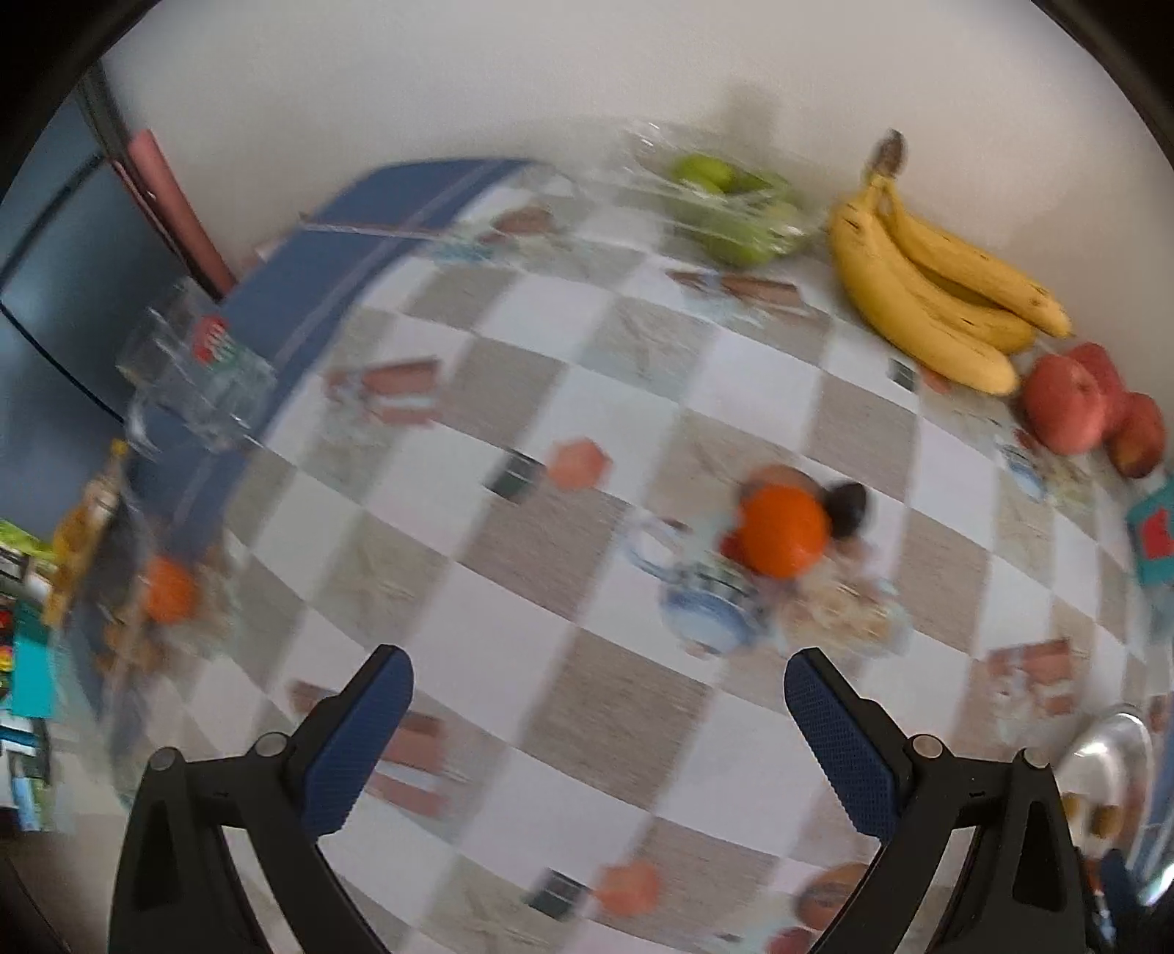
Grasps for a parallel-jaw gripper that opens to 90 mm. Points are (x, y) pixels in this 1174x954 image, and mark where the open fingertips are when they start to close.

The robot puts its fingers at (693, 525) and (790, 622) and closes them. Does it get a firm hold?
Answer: No

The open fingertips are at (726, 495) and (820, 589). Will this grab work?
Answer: Yes

